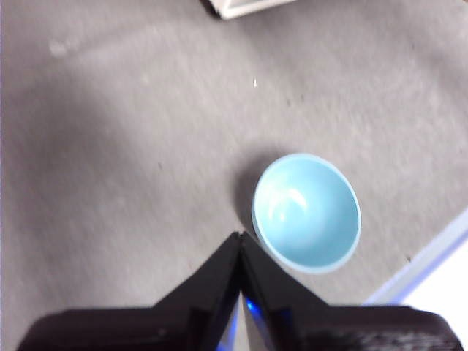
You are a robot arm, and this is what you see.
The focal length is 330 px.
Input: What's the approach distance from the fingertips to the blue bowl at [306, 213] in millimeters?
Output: 246 mm
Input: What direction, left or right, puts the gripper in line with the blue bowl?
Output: right
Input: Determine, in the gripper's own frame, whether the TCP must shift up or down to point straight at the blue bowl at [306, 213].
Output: down
